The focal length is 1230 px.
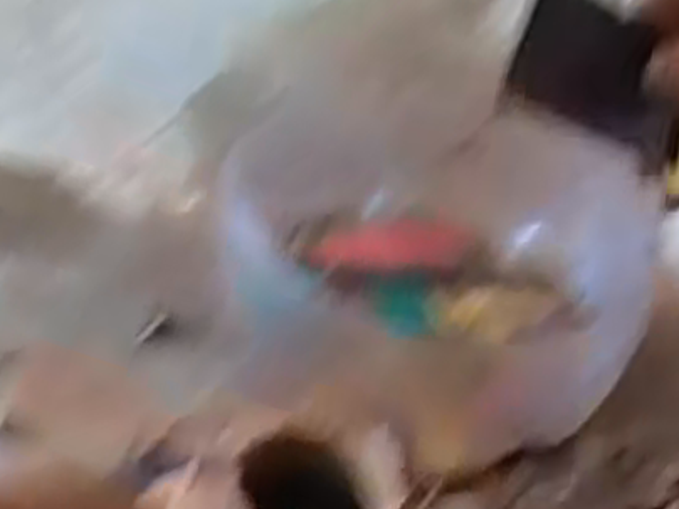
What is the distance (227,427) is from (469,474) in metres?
0.138

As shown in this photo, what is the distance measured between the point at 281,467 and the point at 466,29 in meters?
1.017

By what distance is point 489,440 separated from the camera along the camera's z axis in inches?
26.60

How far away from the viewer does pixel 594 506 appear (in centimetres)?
68.8

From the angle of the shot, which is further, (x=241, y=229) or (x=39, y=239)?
(x=39, y=239)

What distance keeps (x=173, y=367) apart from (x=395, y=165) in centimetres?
22.0

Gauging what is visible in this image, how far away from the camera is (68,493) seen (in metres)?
0.327

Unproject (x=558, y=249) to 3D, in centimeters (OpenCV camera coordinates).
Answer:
(13.4, -0.3, 78.2)

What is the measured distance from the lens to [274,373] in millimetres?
696

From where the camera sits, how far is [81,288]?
2.594ft

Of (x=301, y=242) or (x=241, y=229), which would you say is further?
(x=301, y=242)

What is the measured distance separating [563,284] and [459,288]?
7.0 cm

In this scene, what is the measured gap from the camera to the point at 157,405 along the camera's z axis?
69.8cm

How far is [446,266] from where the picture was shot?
2.647 ft

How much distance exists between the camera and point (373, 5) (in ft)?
3.992

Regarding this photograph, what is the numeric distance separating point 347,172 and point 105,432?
260 mm

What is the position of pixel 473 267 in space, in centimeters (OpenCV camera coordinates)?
(8.4, 0.9, 80.2)

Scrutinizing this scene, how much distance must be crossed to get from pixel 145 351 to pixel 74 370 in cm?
4.3

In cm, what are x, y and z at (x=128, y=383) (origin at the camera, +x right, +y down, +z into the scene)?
(-12.3, 7.5, 70.3)

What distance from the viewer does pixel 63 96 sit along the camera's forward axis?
42.38 inches
